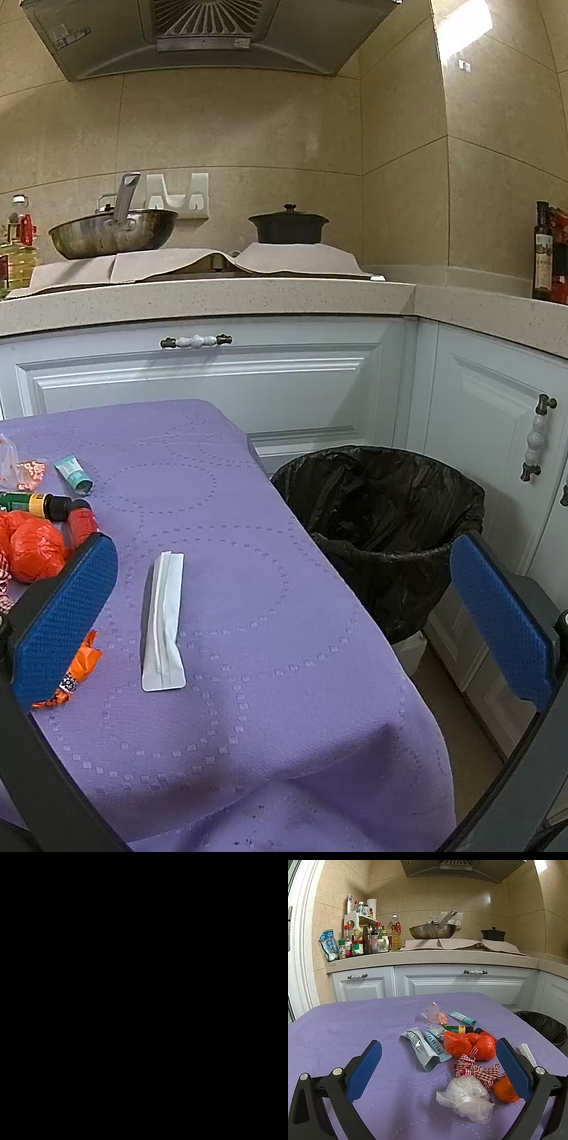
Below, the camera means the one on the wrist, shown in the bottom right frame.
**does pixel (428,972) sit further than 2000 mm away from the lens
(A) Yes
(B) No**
(B)

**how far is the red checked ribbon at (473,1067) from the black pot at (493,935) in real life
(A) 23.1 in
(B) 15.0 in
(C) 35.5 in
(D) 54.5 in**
(C)

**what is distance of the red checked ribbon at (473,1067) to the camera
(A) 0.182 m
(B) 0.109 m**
(A)

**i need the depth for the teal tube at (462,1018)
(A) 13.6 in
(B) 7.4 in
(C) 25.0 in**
(A)

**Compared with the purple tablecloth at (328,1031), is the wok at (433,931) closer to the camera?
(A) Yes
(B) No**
(B)

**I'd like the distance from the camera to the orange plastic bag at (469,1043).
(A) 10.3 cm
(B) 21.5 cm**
(B)

